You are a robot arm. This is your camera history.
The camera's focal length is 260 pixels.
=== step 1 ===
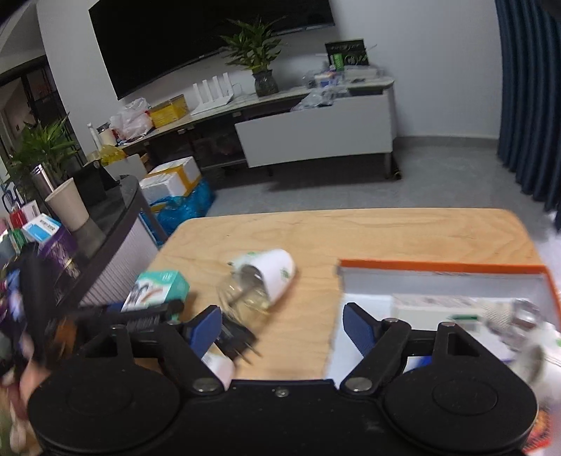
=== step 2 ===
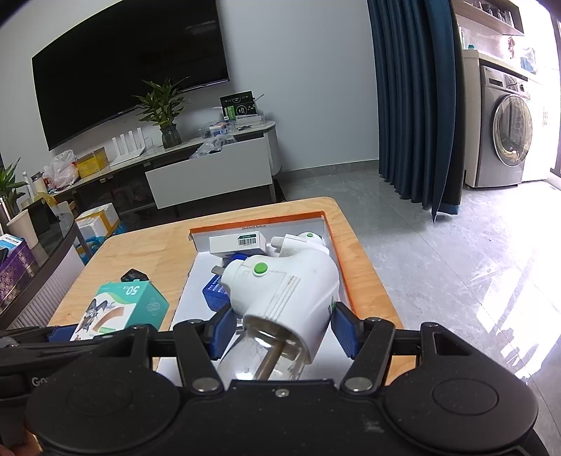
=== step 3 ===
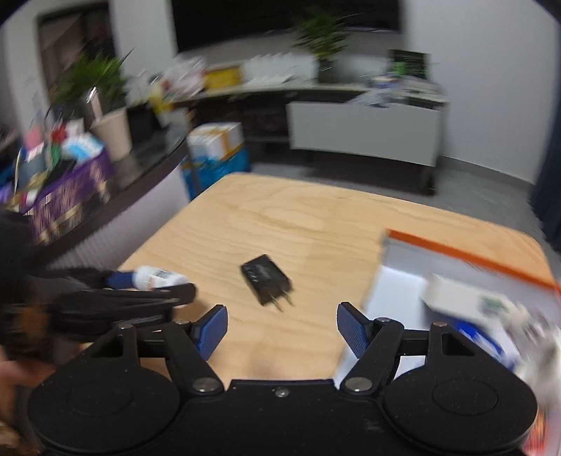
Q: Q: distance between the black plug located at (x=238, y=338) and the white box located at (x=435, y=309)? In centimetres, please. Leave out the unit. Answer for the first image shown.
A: 17.5
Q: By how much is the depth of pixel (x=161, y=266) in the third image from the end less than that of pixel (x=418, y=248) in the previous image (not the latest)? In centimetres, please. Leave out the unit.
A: 56.9
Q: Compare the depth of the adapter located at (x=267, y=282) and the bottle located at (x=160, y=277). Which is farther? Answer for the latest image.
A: adapter
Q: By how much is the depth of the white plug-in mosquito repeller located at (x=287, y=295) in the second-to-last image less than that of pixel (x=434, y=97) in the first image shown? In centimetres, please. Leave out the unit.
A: 93.8
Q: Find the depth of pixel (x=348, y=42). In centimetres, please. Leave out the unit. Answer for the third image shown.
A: 97.3
